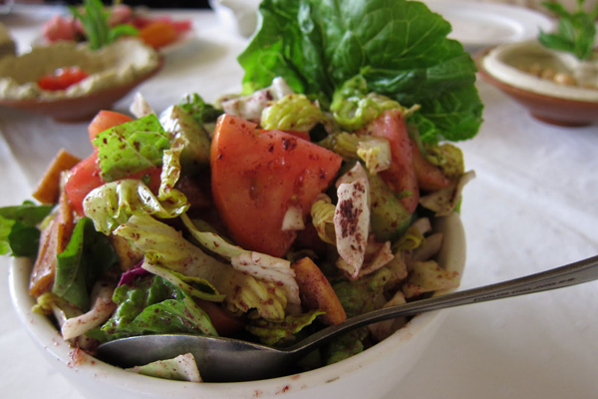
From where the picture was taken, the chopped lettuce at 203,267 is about 220 mm away.
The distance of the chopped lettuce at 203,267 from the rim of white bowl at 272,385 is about 47 mm.
